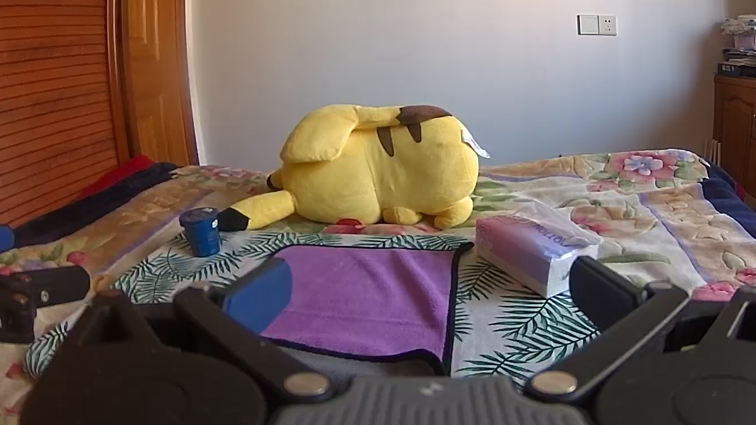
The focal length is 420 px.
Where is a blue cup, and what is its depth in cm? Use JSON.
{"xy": [201, 223], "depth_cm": 58.1}
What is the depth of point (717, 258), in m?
0.543
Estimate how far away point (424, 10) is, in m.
1.687
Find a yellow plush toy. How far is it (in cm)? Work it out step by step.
Pixel: (366, 164)
Endpoints: (353, 105), (354, 218)
Size in pixels = √((354 - 353)² + (218 - 105)²) = 113 px
Actual size ≈ 21.6 cm
Distance = focal length · actual size / size in pixels = 420 · 21.6 / 113 = 80.3 cm
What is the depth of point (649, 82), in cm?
163.1
